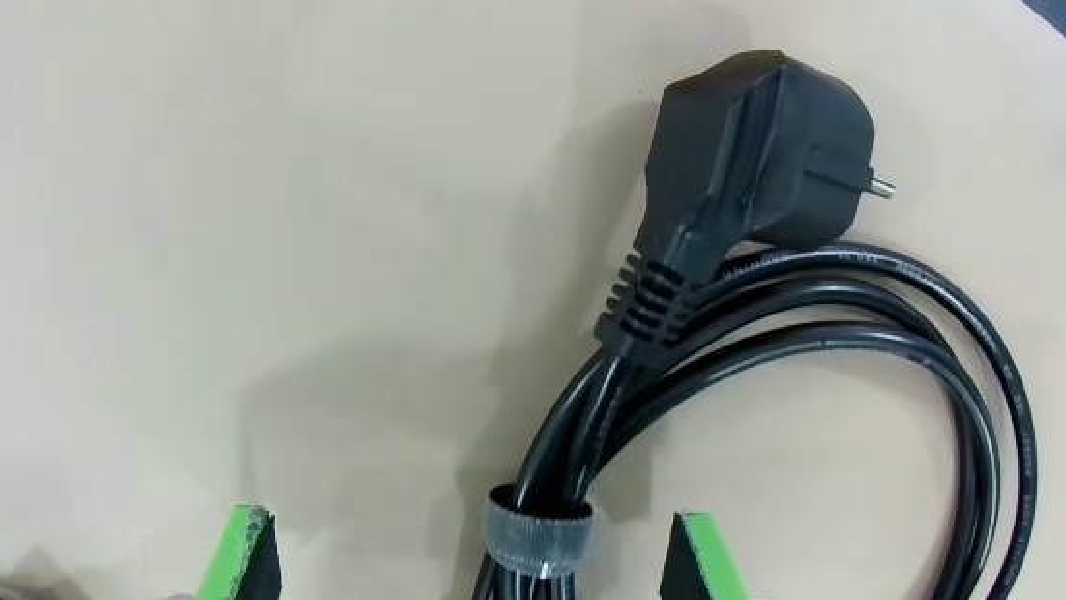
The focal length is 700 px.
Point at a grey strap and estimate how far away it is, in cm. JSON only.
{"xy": [544, 546], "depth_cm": 13.8}
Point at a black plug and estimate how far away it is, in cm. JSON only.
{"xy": [763, 140], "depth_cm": 11.1}
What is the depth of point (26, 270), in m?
0.15
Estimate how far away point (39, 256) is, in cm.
14.6
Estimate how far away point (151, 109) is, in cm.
14.1
